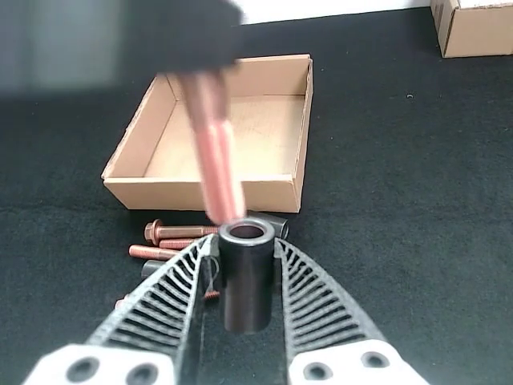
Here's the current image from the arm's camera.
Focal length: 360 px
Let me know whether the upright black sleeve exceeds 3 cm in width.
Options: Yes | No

No

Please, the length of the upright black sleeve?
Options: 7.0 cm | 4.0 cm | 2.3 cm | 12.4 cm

4.0 cm

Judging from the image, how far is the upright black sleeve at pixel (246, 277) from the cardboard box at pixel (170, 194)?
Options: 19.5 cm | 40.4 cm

19.5 cm

